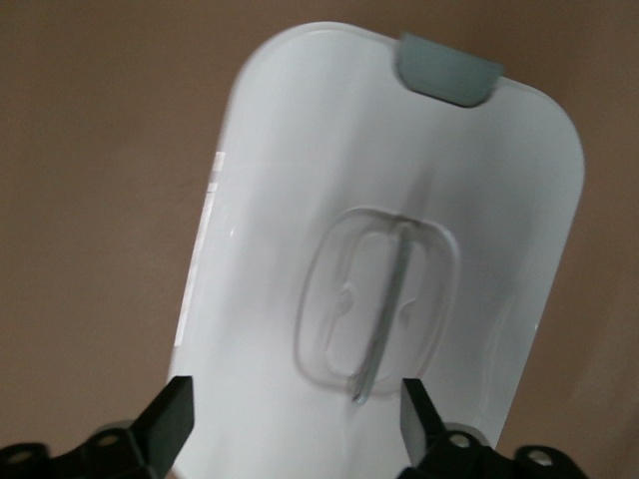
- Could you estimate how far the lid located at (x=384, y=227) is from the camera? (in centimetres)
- 26.3 centimetres
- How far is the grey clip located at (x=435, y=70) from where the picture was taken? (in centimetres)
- 24.9 centimetres
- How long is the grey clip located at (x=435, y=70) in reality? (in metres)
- 0.066 metres
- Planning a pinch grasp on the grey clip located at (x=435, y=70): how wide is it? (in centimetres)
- 3.1 centimetres
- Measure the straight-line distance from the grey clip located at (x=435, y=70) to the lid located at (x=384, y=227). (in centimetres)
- 10.7 centimetres
